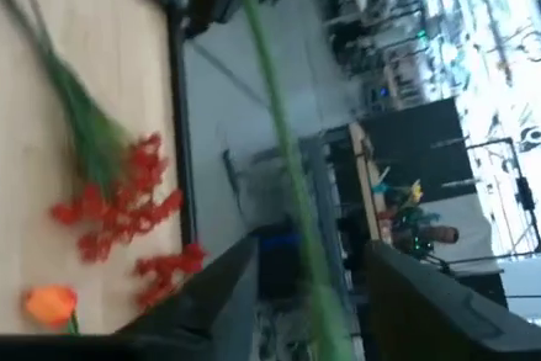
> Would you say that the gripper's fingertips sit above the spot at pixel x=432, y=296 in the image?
Yes.
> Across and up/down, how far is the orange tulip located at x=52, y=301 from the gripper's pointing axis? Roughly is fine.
Shift 21 centimeters left and 17 centimeters down.
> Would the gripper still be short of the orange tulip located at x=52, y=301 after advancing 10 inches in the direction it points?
No.
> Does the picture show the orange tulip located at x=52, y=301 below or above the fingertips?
In the picture, the orange tulip located at x=52, y=301 is below the fingertips.
